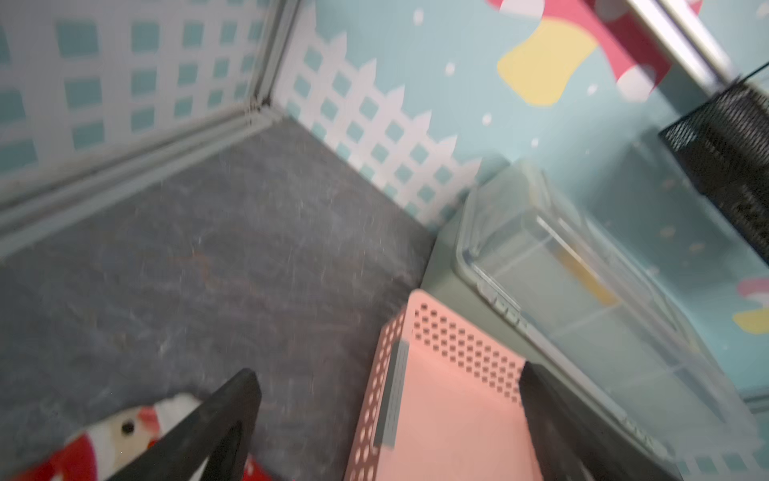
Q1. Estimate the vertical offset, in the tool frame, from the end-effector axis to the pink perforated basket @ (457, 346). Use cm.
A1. Down: 18.3 cm.

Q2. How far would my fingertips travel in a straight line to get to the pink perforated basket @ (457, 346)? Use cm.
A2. Roughly 27.1 cm.

